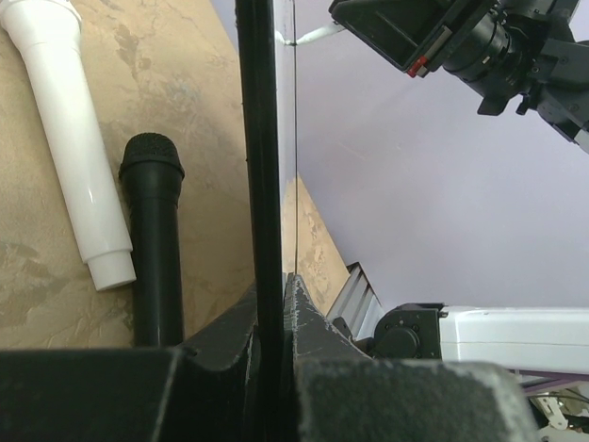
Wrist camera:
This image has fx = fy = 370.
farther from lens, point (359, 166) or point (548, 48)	point (359, 166)
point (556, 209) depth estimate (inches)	22.4
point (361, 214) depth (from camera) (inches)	27.0
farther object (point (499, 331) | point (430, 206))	point (430, 206)
